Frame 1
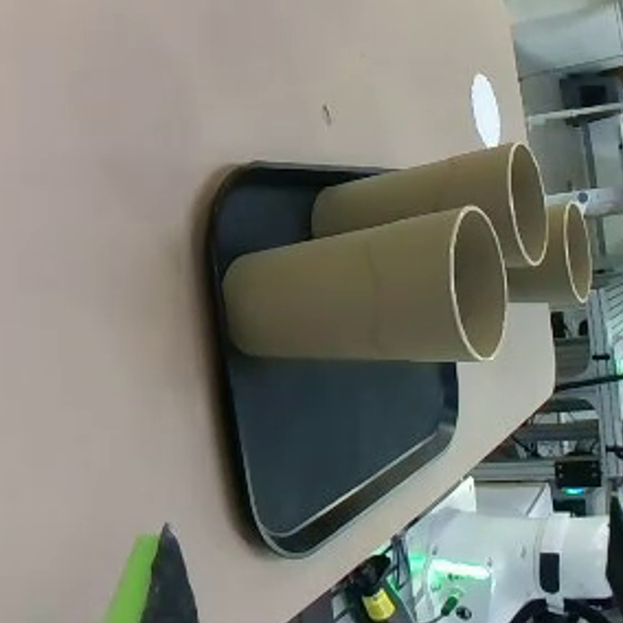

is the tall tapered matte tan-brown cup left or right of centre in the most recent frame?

Right.

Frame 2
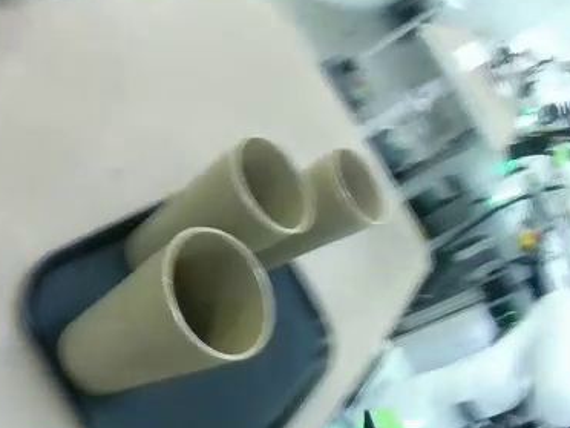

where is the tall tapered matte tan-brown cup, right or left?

Left.

